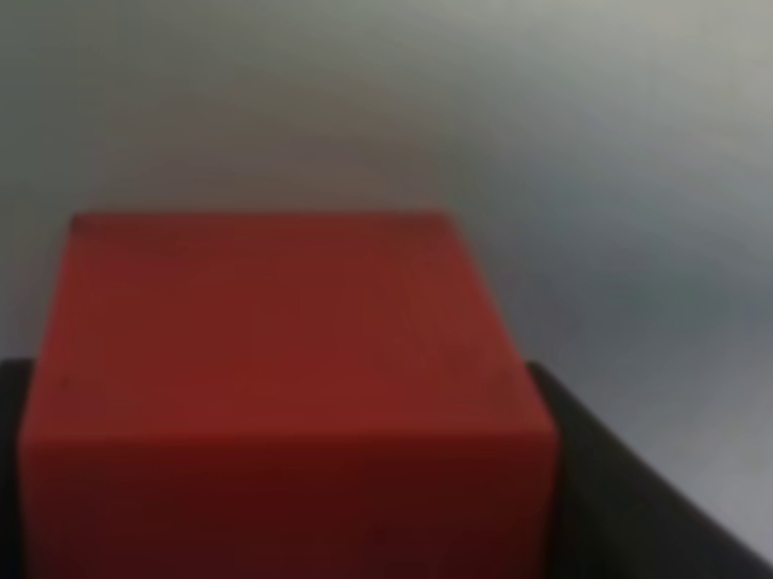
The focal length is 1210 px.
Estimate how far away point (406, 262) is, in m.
0.116
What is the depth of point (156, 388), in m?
0.094
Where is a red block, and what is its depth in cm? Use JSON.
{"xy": [288, 398], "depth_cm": 9.3}
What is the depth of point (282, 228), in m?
0.123
